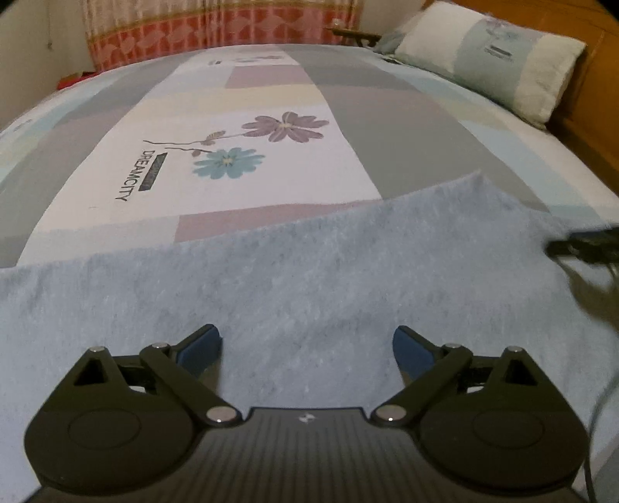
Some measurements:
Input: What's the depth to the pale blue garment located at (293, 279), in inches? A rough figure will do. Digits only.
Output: 7
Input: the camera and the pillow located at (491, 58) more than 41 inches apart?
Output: No
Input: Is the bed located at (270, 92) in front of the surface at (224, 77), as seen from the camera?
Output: Yes
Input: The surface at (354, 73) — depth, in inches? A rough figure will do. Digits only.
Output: 23
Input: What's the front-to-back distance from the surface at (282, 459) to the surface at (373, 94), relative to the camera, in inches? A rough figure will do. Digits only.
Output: 16
